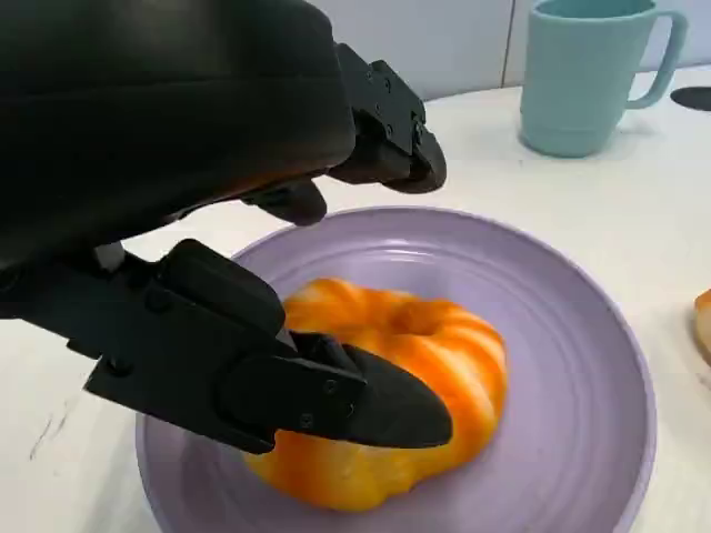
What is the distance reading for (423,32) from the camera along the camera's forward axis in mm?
400

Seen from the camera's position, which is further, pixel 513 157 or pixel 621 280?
pixel 513 157

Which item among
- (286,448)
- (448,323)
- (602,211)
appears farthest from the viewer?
(602,211)

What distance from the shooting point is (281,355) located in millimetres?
93

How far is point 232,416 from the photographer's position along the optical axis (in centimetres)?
9.2

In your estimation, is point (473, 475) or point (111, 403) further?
point (111, 403)

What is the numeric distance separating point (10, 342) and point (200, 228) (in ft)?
0.400

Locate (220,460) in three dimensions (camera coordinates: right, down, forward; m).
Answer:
(-0.054, 0.074, 0.166)

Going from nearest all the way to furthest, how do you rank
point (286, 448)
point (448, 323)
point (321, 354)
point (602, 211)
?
point (321, 354)
point (286, 448)
point (448, 323)
point (602, 211)

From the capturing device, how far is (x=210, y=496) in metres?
0.152

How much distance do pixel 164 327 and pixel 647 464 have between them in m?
0.142

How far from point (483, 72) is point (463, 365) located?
0.372m

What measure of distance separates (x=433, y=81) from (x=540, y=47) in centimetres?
15.5

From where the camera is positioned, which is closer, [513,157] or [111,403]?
[111,403]

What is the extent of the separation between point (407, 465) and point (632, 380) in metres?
0.089

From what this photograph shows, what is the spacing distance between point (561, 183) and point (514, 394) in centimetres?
18.0

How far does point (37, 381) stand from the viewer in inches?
8.18

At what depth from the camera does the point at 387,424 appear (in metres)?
0.107

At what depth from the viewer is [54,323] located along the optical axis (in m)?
0.074

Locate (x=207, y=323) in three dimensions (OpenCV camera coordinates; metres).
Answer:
(-0.030, 0.011, 0.085)

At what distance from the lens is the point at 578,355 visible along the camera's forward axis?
18.4cm

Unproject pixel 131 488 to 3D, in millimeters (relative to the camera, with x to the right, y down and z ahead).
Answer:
(-87, 84, 164)

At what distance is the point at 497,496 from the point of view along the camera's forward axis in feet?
0.490
